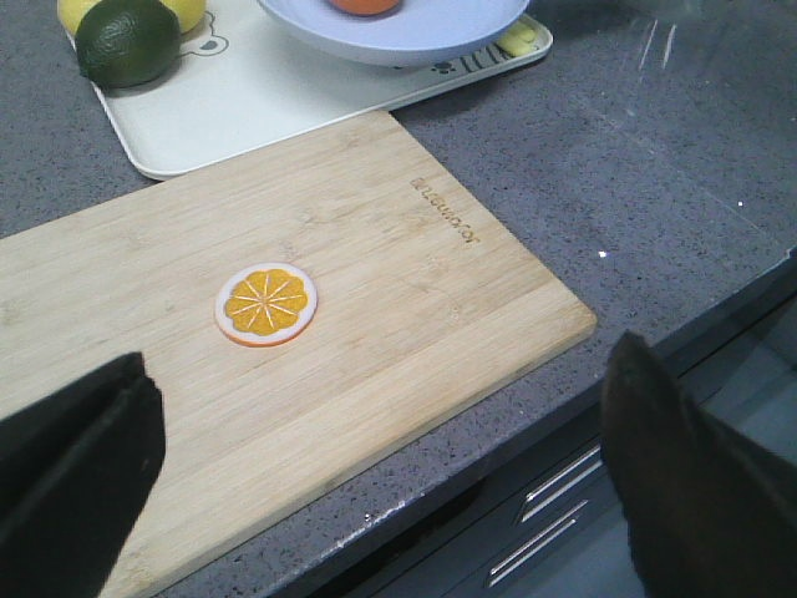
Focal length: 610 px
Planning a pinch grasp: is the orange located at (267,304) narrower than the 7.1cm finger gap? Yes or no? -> yes
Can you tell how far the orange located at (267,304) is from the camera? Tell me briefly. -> About 34.7cm.
